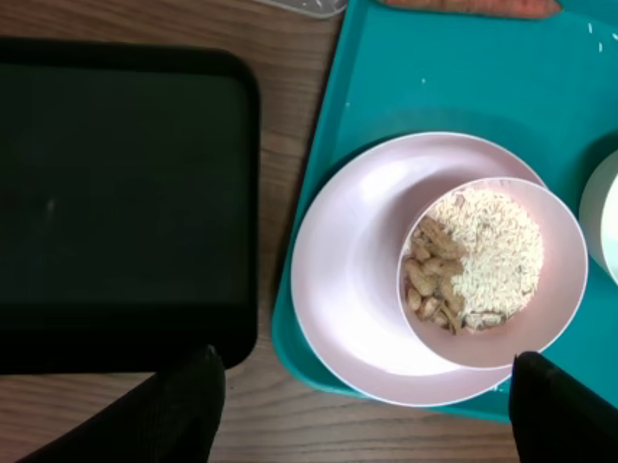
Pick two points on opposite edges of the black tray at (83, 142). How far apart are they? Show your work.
Actual span ≈ 19.9 cm
Edges: (81, 44), (81, 371)
Span in the image = 371 - 44 = 327 px
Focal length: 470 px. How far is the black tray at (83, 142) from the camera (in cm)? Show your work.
Distance = focal length · actual span / span in the image = 470 · 19.9 / 327 = 28.6 cm
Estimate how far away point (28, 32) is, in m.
0.28
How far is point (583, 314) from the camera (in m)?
0.35
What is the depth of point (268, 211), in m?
0.31
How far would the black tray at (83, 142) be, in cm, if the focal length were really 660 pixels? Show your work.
Distance = focal length · actual span / span in the image = 660 · 19.9 / 327 = 40.2 cm
